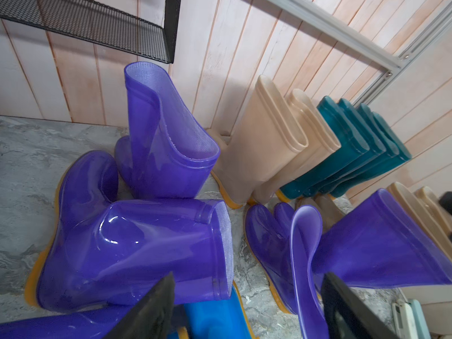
how far left-right is the toppled purple boot at pixel <128, 246> relative to the hand
Report lengths in cm. Count right as positive.
-14.7
Given the gripper's current pointing direction, how far ahead of the fingertips is the toppled purple boot at pixel <128, 246>, in cm?
10.9
